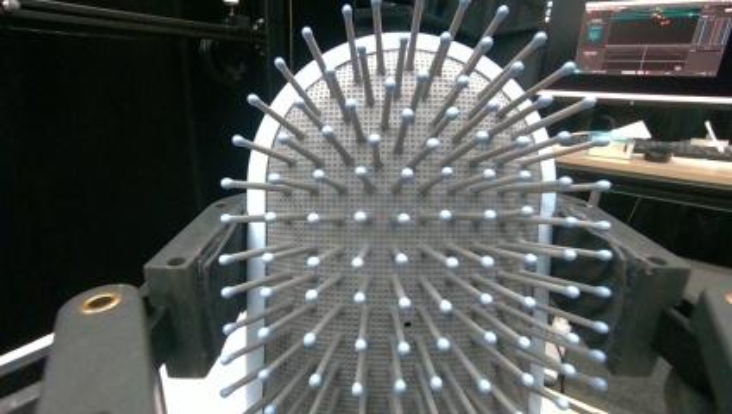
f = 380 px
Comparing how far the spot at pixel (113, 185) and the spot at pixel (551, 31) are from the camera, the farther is the spot at pixel (551, 31).
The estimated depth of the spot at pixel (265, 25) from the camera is 47 inches.
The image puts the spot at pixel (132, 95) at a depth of 40 inches.
